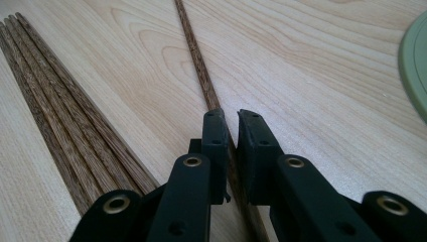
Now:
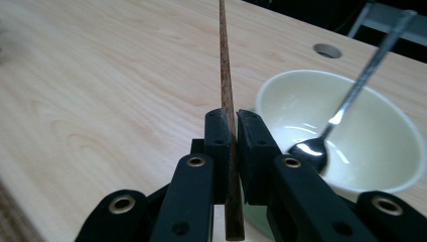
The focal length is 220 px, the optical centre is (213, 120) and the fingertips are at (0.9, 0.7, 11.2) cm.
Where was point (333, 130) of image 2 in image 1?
out of view
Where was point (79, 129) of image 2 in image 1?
[174, 40]
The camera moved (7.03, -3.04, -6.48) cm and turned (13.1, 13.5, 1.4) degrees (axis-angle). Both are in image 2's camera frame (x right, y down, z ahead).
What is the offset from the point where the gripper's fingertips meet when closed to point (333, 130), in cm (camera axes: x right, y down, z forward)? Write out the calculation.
Same point in image 1: out of view, so can't triangulate
Depth by eye: about 21.8 cm
Right of the camera: about 12.1 cm
Down from the camera: about 1.0 cm
Offset = (right, down, depth) - fingertips = (12.1, 1.0, 21.8) - (0.9, 0.7, 11.2) = (11.2, 0.3, 10.6) cm
Is that point where the fingertips would close? no
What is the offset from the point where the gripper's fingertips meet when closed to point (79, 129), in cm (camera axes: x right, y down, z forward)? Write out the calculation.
Same point in image 1: (174, 40)
Lens distortion: small
Without the rotation = (174, 40) rotated by (-13.1, -13.5, -1.4) degrees = (119, 92)
Disparity in x = 119 - 79 = 40 px
Pixels from centre = 119 - 213 = -94 px
Depth = (focal length * move right - pixels from centre * move ahead) / disparity = (220 * 7.03 - (-94) * (-6.48)) / 40 = (1546.6 - 609.12) / 40 = 937.48 / 40 = 23.4 cm
Right of the camera: about -14.4 cm
Down from the camera: about 0.9 cm
Offset = (right, down, depth) - fingertips = (-14.4, 0.9, 23.4) - (0.9, 0.7, 11.2) = (-15.3, 0.2, 12.2) cm
Is that point where the fingertips would close? no
